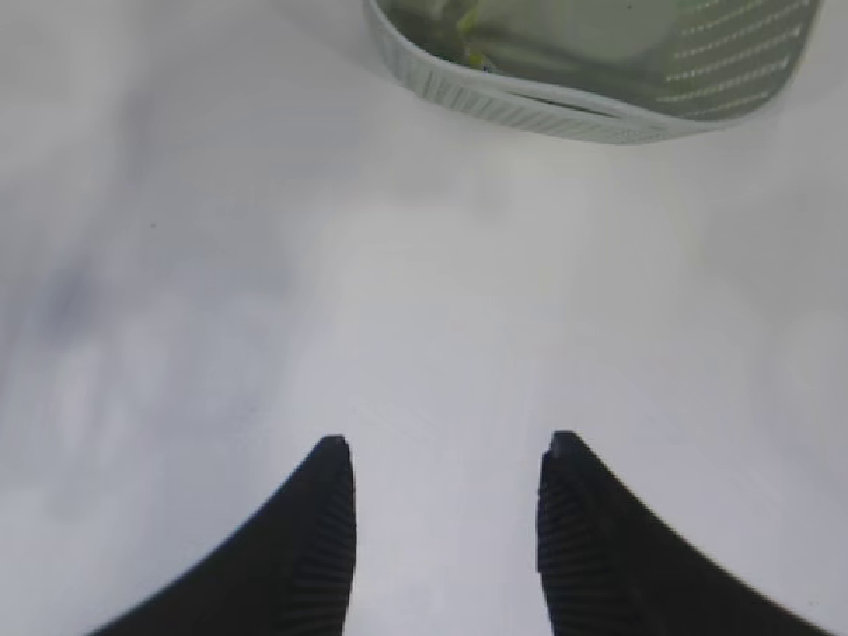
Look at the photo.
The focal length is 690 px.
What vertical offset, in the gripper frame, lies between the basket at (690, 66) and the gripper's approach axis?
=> 0.045 m up.
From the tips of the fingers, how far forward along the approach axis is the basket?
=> About 0.221 m.
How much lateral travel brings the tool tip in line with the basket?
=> 0.113 m right.
